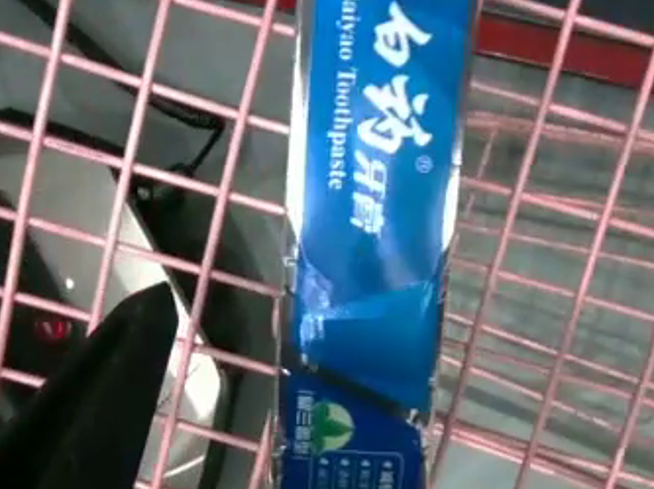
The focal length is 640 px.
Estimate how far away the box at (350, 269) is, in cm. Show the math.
True span ≈ 3.3 cm
Edges: (287, 265), (442, 275)
Span in the image = √((442 − 287)² + (275 − 265)²) = 155 px
Distance = focal length × true span ÷ span in the image = 640 × 3.3 ÷ 155 = 13.6 cm
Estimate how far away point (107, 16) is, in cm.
76.0
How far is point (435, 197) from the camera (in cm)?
13.4
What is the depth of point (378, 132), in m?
0.132
